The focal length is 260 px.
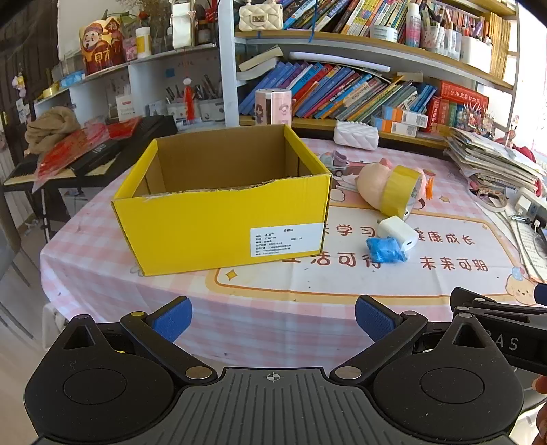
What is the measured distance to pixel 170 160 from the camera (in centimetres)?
41.7

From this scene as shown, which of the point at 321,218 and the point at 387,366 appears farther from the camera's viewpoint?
the point at 321,218

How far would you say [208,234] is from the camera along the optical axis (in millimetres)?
282

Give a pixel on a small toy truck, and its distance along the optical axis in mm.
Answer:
(337, 163), 505 mm

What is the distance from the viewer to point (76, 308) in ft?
1.407

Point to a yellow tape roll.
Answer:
(402, 190)

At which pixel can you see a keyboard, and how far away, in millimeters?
(89, 154), 574 millimeters

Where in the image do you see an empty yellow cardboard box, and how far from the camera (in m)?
[222,219], 0.274 m

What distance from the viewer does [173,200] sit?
0.244 metres

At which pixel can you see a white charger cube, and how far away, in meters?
[398, 232], 0.333 meters

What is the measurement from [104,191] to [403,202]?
611 millimetres

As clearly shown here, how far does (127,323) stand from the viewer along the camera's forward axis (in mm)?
82

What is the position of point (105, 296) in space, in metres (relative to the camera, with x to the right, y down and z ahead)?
(-0.275, 0.098, 0.340)

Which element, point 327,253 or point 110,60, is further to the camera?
point 110,60

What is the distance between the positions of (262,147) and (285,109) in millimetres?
143

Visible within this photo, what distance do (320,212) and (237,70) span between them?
631 millimetres

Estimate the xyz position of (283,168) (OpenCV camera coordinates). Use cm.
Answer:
(1.6, -13.0, 48.1)

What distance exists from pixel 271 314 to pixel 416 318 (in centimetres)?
20.4

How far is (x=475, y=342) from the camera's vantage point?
6.6 centimetres

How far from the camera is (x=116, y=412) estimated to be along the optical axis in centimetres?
3.9

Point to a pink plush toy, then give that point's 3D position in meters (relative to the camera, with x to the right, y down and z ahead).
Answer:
[371, 181], at (0.154, -0.087, 0.383)

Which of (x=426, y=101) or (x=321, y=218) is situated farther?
(x=426, y=101)

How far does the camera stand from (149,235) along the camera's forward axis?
0.264m
